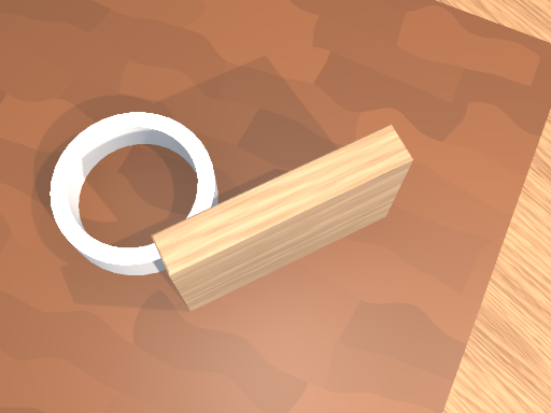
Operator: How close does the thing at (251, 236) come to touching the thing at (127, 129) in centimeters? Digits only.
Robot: 0.8
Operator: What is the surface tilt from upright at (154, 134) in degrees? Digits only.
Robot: 1
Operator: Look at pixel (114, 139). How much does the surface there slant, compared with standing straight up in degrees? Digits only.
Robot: 0
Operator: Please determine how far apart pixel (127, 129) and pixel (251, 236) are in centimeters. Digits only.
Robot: 13.5
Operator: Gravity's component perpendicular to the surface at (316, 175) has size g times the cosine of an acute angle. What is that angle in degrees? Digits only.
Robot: 0
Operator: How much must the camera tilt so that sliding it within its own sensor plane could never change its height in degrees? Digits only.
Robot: 20
